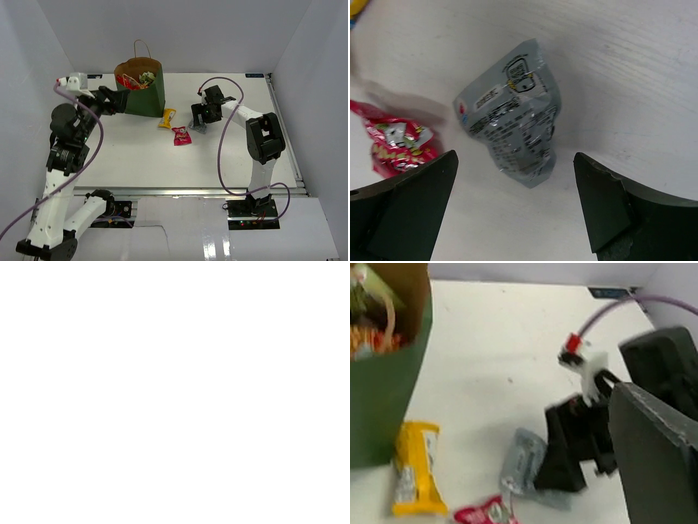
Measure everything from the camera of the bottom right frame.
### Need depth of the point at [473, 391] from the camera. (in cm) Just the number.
71.8

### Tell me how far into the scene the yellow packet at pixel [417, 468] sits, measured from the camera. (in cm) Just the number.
56.9

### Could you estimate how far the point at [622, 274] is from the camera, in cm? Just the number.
103.1

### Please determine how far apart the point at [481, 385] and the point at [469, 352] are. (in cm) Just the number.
6.2

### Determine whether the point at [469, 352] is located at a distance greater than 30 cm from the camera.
yes

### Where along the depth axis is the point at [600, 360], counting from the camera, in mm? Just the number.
580

